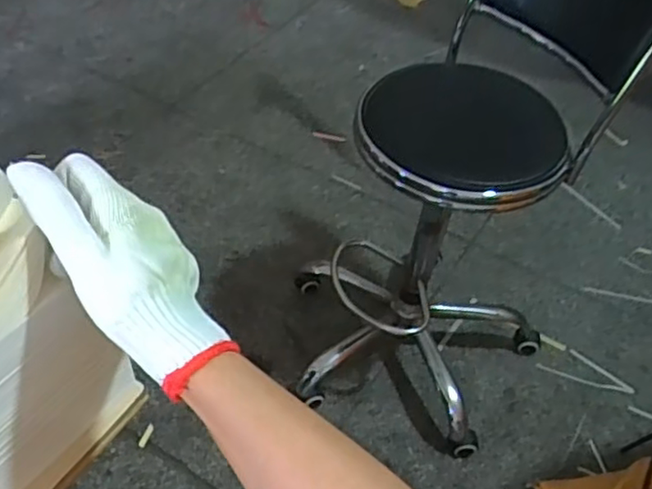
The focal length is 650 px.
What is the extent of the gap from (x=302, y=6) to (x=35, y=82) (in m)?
0.98

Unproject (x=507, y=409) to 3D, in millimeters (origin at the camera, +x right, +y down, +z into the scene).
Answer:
(411, 379, 1448)

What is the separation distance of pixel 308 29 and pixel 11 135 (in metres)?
1.07

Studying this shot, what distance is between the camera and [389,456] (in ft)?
4.43

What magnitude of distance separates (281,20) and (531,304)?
1400 millimetres

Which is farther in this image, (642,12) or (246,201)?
(246,201)

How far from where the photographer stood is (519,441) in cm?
138.8

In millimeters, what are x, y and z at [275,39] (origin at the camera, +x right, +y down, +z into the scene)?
(-178, -672, 2376)

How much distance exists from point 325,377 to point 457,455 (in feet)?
1.08

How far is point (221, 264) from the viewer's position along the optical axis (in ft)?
5.45

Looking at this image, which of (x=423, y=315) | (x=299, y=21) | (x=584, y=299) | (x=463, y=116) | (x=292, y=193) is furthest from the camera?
(x=299, y=21)

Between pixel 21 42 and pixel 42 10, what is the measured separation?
157mm

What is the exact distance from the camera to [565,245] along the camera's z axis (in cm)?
181.9

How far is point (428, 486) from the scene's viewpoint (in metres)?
1.32

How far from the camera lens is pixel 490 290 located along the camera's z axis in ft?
5.60

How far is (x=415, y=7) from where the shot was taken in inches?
101.73

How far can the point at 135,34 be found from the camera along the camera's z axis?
2.34 m

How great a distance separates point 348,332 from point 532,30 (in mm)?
707

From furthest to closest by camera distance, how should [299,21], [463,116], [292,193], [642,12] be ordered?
1. [299,21]
2. [292,193]
3. [463,116]
4. [642,12]

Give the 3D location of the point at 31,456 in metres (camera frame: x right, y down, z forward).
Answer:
(-0.211, 0.152, 0.441)

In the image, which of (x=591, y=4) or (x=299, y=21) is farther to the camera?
(x=299, y=21)

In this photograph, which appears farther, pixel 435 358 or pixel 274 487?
pixel 435 358

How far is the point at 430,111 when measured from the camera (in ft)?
4.11
